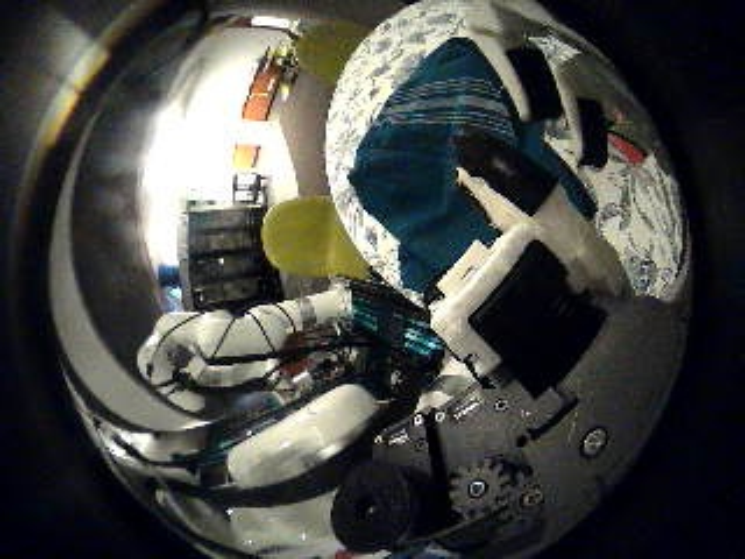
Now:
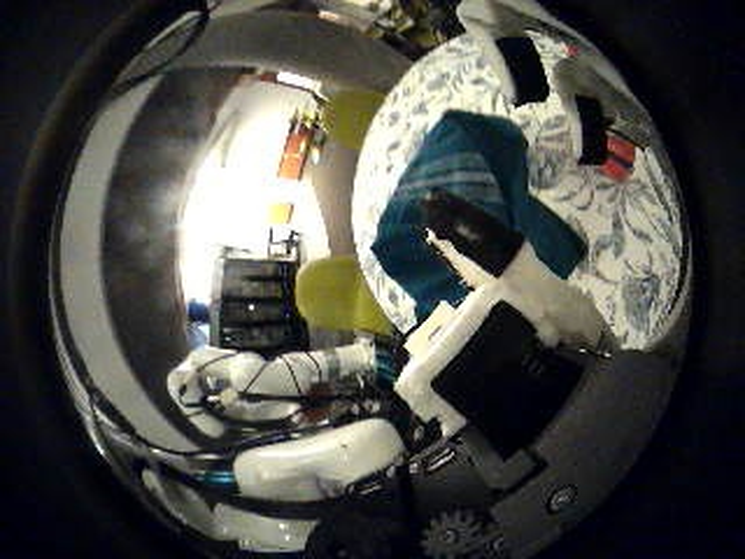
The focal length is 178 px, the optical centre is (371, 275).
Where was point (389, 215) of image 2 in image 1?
[371, 139]
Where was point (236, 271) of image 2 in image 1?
[202, 224]
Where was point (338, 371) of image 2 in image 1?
[312, 320]
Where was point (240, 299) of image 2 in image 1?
[209, 254]
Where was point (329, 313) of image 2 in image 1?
[301, 258]
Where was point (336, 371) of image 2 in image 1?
[310, 320]
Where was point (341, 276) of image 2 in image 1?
[312, 217]
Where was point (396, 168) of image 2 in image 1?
[382, 93]
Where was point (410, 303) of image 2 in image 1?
[393, 243]
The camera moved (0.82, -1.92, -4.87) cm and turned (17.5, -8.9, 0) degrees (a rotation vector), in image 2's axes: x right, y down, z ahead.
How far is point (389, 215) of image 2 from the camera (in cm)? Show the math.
Match in image 1: (371, 139)
Lens distortion: too large to triangulate
Estimated depth ≈ 38.4 cm
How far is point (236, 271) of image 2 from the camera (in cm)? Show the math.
Match in image 1: (202, 224)
Lens distortion: too large to triangulate
Estimated depth ≈ 327.4 cm
